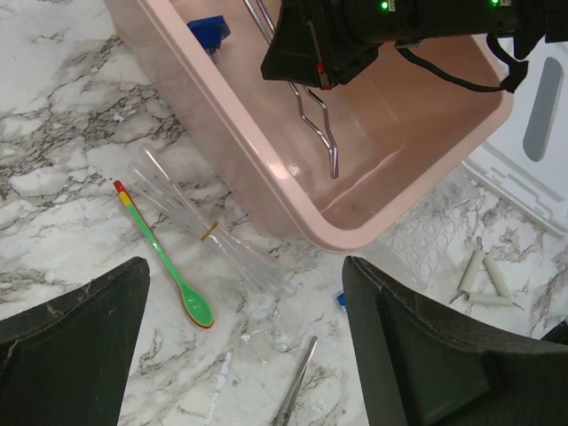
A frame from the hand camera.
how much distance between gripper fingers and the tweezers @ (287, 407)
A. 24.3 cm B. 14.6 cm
A. 24.3 cm
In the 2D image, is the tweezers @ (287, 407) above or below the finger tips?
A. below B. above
A. below
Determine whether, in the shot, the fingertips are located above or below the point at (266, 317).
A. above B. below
A. above
